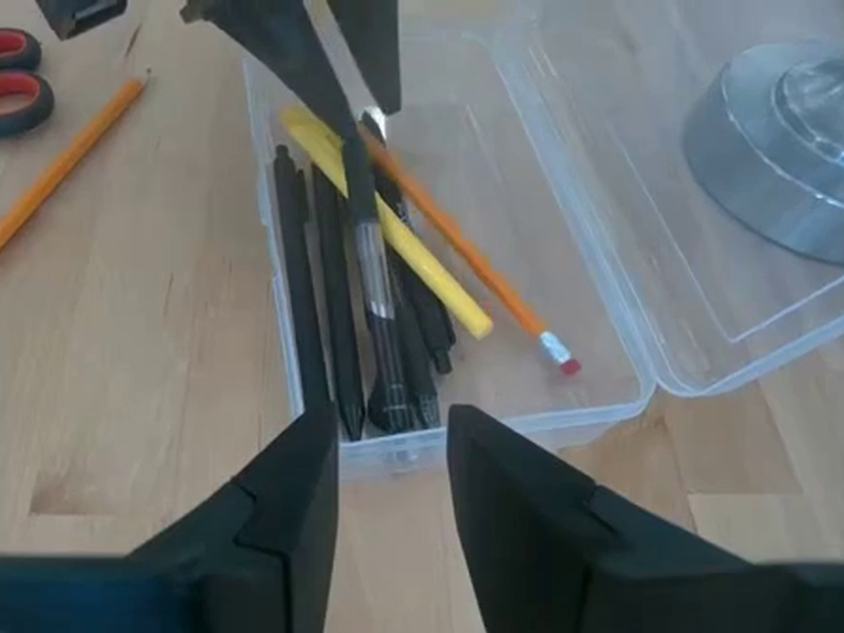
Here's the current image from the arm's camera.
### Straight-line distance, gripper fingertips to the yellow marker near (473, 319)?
The gap between the jaw tips and the yellow marker near (473, 319) is about 13.9 centimeters.

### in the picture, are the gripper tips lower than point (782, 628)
No.

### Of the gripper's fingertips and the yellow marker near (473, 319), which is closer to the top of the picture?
The yellow marker near (473, 319) is nearer the top of the picture than the gripper's fingertips.

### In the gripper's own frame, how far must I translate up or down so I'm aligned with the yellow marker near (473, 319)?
In the tool frame, the vertical correction needed to align with the yellow marker near (473, 319) is 2.0 centimeters down.

